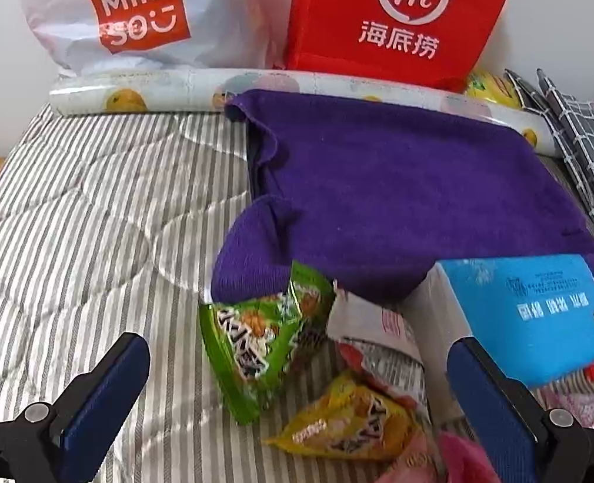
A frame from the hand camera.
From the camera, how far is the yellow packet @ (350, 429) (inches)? 5.6 inches
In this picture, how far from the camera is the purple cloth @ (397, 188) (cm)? 31.5 centimeters
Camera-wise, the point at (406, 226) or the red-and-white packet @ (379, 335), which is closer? the red-and-white packet @ (379, 335)
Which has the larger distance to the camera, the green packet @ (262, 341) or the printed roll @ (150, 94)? the printed roll
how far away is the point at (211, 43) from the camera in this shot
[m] 0.311 meters
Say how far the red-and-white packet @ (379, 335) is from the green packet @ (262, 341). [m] 0.061 meters
